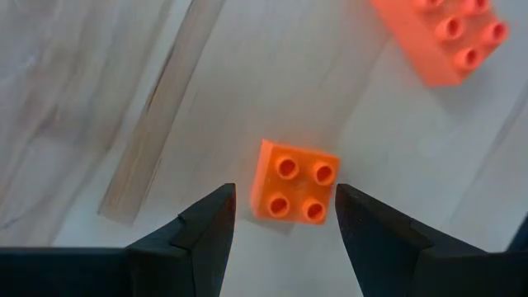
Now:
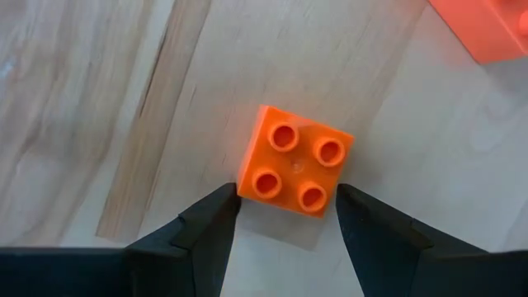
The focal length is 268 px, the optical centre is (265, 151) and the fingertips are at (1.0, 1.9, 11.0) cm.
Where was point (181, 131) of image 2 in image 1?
[181, 129]
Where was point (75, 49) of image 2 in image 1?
[93, 50]
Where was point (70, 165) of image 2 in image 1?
[79, 151]
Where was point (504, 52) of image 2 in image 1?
[442, 80]
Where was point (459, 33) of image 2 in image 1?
[412, 63]
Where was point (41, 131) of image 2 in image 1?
[56, 117]
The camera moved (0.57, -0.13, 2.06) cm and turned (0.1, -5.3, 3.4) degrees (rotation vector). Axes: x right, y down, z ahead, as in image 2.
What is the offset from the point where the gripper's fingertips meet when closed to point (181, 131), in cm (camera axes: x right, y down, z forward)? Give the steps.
In image 1: (181, 129)
Lens distortion: small
Corrected for the turn = (181, 129) rotated by (-0.1, 5.3, -3.4) degrees = (206, 134)
Shift in x = 206 - 181 = 25 px
Pixels from centre = 206 - 265 = -59 px
Depth = (focal length * move right - pixels from centre * move ahead) / shift = (268 * 0.57 - (-59) * 2.06) / 25 = (152.76 - (-121.54)) / 25 = 274.3 / 25 = 11.0 cm
Right of the camera = (x - centre x) * depth / focal length = (181 - 265) * 11.0 / 268 = -3.4 cm
Down from the camera = (y - centre y) * depth / focal length = (131 - 151) * 11.0 / 268 = -0.8 cm
From the fingertips = (right, down, depth) - fingertips = (-3.4, -0.8, 11.0) - (1.0, 1.9, 11.0) = (-4.4, -2.7, 0.0) cm
Would closing now pinch that exact spot? no
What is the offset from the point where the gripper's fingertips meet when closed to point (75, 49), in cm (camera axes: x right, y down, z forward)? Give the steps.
In image 1: (93, 50)
Lens distortion: small
Corrected for the turn = (93, 50) rotated by (-0.1, 5.3, -3.4) degrees = (121, 65)
Shift in x = 121 - 75 = 46 px
Pixels from centre = 121 - 265 = -144 px
Depth = (focal length * move right - pixels from centre * move ahead) / shift = (268 * 0.57 - (-144) * 2.06) / 46 = (152.76 - (-296.64)) / 46 = 449.4 / 46 = 9.8 cm
Right of the camera = (x - centre x) * depth / focal length = (75 - 265) * 9.8 / 268 = -6.9 cm
Down from the camera = (y - centre y) * depth / focal length = (49 - 151) * 9.8 / 268 = -3.7 cm
From the fingertips = (right, down, depth) - fingertips = (-6.9, -3.7, 9.8) - (1.0, 1.9, 11.0) = (-7.9, -5.6, -1.2) cm
Would closing now pinch that exact spot? no
